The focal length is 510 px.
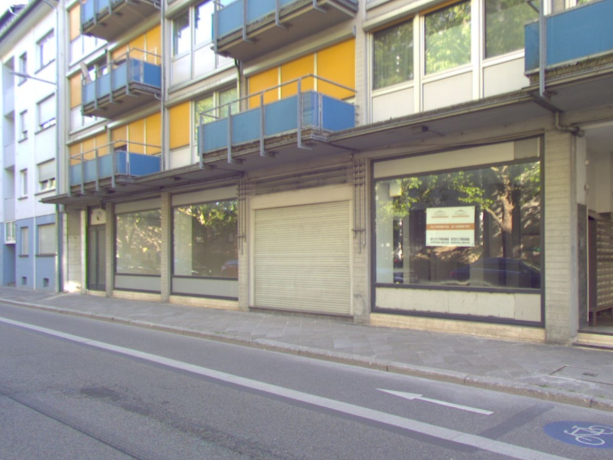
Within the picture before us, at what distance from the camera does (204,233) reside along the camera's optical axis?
21.7 meters

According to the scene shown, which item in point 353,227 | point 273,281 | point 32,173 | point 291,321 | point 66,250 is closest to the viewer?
point 353,227

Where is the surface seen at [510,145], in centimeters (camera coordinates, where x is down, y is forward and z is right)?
(-138, 833, 344)

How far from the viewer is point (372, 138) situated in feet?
31.3

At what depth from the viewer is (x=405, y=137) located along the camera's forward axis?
9.39 meters

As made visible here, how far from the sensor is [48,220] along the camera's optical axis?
76.9 ft

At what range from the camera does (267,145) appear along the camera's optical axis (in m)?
10.6

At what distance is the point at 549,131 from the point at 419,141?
2.44m

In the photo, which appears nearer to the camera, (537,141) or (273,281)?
(537,141)

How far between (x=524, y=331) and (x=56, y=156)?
2118cm

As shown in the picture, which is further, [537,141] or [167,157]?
[167,157]

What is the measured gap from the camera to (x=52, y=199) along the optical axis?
910 inches

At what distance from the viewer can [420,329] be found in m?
9.38

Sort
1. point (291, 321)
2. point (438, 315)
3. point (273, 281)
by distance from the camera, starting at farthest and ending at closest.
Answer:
point (273, 281) → point (291, 321) → point (438, 315)

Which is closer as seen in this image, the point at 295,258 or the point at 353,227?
the point at 353,227

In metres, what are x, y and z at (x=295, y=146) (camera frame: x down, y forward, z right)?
(-1.60, 10.12, -0.19)

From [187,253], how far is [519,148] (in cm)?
1125

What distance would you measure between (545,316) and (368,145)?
180 inches

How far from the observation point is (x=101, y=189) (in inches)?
649

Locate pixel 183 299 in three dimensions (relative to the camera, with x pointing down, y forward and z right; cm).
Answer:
(205, 1544, -366)

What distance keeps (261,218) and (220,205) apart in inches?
98.9

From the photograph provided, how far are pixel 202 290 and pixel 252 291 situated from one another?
2344 millimetres

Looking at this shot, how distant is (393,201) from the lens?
35.7 ft
